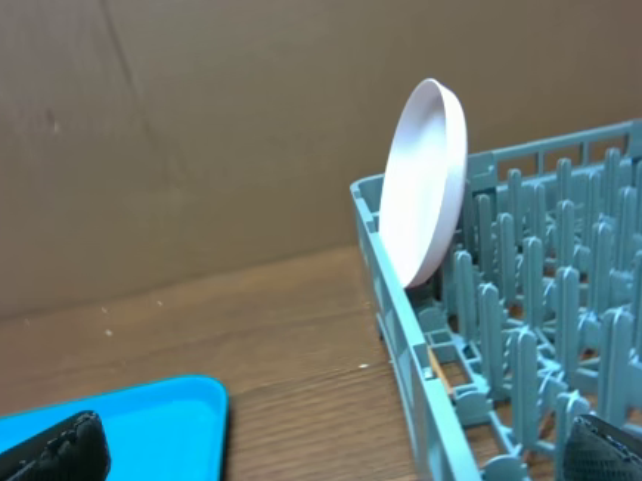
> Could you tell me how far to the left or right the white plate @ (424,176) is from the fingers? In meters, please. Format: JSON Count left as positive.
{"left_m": -0.08}
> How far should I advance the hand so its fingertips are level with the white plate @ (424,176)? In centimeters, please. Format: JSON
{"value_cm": 38}
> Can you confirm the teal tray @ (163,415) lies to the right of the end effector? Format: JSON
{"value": false}
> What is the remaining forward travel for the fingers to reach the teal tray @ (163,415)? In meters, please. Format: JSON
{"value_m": 0.24}
